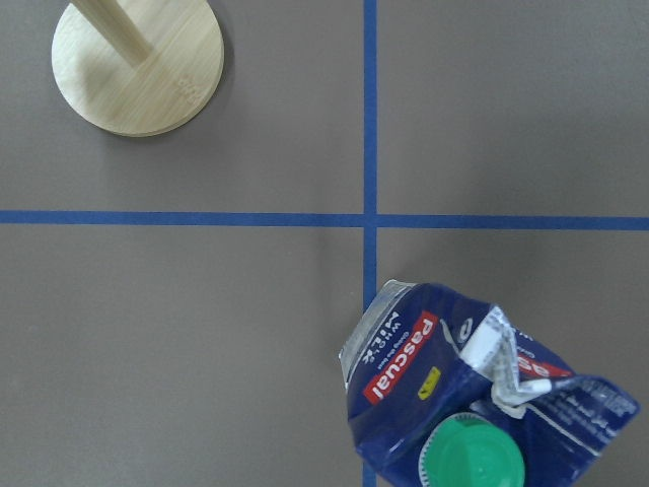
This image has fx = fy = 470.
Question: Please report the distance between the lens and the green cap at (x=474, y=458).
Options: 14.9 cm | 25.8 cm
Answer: 14.9 cm

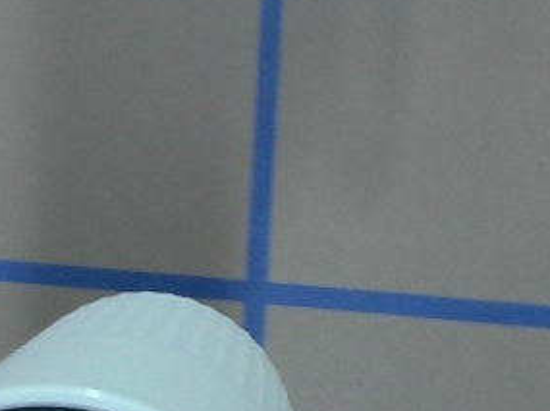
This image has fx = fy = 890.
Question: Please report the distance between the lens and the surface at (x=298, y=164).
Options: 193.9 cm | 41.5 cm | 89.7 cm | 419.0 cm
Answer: 41.5 cm

